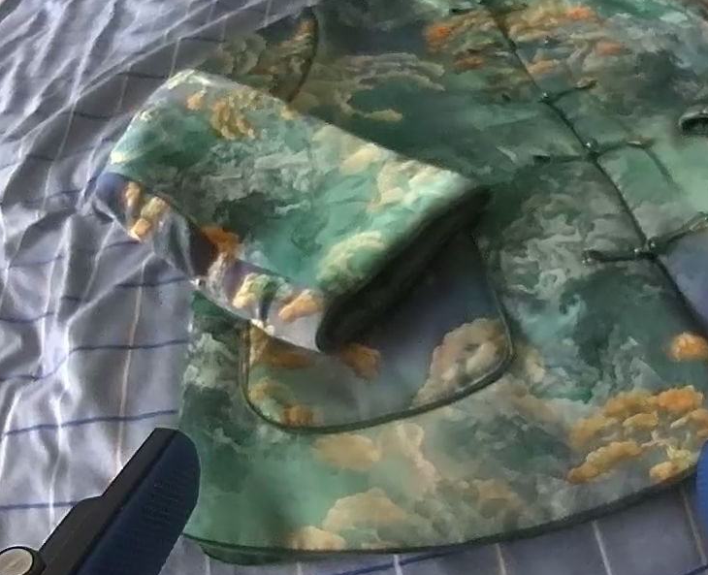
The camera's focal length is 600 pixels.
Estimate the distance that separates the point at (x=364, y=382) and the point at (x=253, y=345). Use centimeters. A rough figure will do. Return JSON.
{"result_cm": 7}
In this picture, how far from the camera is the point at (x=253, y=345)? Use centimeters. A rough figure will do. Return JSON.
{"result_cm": 32}
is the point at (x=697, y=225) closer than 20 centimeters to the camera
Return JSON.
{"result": false}
